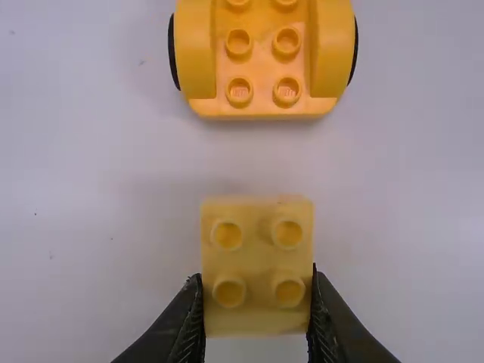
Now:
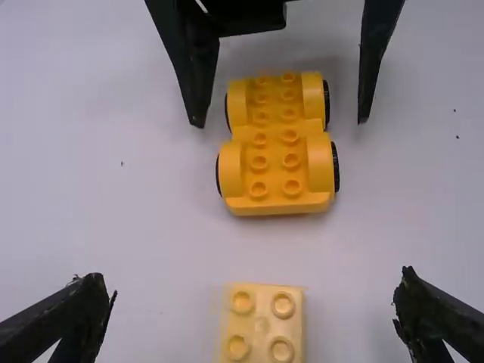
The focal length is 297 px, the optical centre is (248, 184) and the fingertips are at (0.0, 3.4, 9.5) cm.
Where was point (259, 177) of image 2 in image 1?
[238, 67]
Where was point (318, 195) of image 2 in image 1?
[322, 102]
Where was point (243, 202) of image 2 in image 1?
[215, 107]
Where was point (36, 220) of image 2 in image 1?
out of view
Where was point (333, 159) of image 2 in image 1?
[354, 49]
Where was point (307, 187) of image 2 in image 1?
[308, 90]
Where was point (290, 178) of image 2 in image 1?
[284, 72]
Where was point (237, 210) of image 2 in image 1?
[206, 116]
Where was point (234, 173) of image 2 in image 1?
[202, 61]
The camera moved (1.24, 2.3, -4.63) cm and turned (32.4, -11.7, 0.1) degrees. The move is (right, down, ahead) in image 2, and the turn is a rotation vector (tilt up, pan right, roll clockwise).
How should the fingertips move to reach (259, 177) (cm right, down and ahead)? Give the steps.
Match in image 1: (238, 67)
Lens distortion: small
Without the rotation = (238, 67) rotated by (-32.4, 11.7, -0.1) degrees = (300, 241)
Disparity in y = 241 - 177 = 64 px
Pixels from centre = 241 - 184 = 57 px
Depth = (focal length · move down - pixels from centre · move ahead) / disparity = (297 · 2.3 - 57 · (-4.63)) / 64 = (683.1 - (-263.91)) / 64 = 947.01 / 64 = 14.8 cm
Right of the camera = (x - centre x) · depth / focal length = (259 - 248) · 14.8 / 297 = 0.5 cm
Down from the camera = (y - centre y) · depth / focal length = (177 - 184) · 14.8 / 297 = -0.3 cm
Offset = (right, down, depth) - fingertips = (0.5, -0.3, 14.8) - (0.0, 3.4, 9.5) = (0.5, -3.7, 5.3) cm
Between the fingers? no
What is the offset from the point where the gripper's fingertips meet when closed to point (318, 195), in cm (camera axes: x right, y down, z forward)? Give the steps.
Match in image 1: (322, 102)
Lens distortion: small
Without the rotation = (322, 102) rotated by (-32.4, 11.7, -0.1) degrees = (393, 275)
Disparity in y = 275 - 195 = 80 px
Pixels from centre = 275 - 184 = 91 px
Depth = (focal length · move down - pixels from centre · move ahead) / disparity = (297 · 2.3 - 91 · (-4.63)) / 80 = (683.1 - (-421.33)) / 80 = 1104.43 / 80 = 13.8 cm
Right of the camera = (x - centre x) · depth / focal length = (318 - 248) · 13.8 / 297 = 3.3 cm
Down from the camera = (y - centre y) · depth / focal length = (195 - 184) · 13.8 / 297 = 0.5 cm
Offset = (right, down, depth) - fingertips = (3.3, 0.5, 13.8) - (0.0, 3.4, 9.5) = (3.3, -2.9, 4.3) cm
Between the fingers? no
